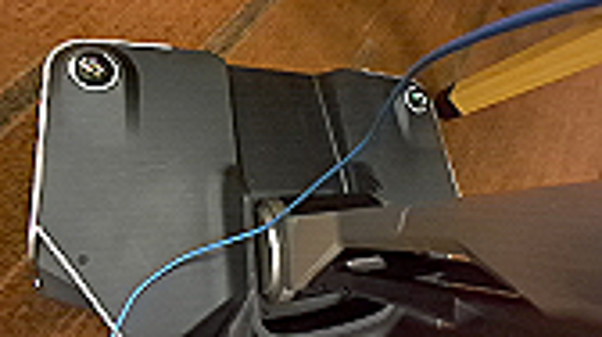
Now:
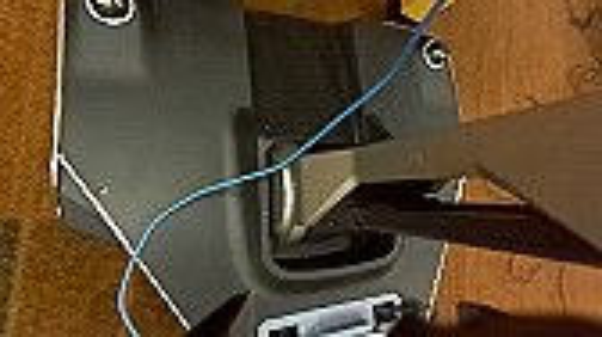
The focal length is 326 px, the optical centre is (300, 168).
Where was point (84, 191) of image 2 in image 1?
[62, 263]
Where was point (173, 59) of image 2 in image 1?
[157, 120]
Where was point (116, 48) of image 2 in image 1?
[99, 113]
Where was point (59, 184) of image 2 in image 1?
[36, 256]
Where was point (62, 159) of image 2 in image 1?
[41, 231]
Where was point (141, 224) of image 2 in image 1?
[123, 293]
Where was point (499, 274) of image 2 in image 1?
hidden
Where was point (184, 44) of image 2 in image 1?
[168, 105]
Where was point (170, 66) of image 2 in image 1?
[154, 128]
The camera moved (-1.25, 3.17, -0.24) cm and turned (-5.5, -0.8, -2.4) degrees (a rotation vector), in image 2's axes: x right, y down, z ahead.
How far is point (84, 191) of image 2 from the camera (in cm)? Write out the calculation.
Match in image 1: (62, 263)
Lens distortion: small
Corrected for the turn = (62, 263) rotated by (5.5, 0.8, 2.4) degrees = (71, 220)
Disparity in y = 220 − 191 = 29 px
Pixels from centre = 220 − 168 = 52 px
Depth = (focal length × move down − pixels from centre × move ahead) / disparity = (326 × 3.17 − 52 × (-0.24)) / 29 = (1033.42 − (-12.48)) / 29 = 1045.9 / 29 = 36.1 cm
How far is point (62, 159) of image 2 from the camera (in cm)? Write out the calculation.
Match in image 1: (41, 231)
Lens distortion: small
Corrected for the turn = (41, 231) rotated by (5.5, 0.8, 2.4) degrees = (50, 188)
Disparity in y = 188 − 159 = 29 px
Pixels from centre = 188 − 168 = 20 px
Depth = (focal length × move down − pixels from centre × move ahead) / disparity = (326 × 3.17 − 20 × (-0.24)) / 29 = (1033.42 − (-4.8)) / 29 = 1038.22 / 29 = 35.8 cm
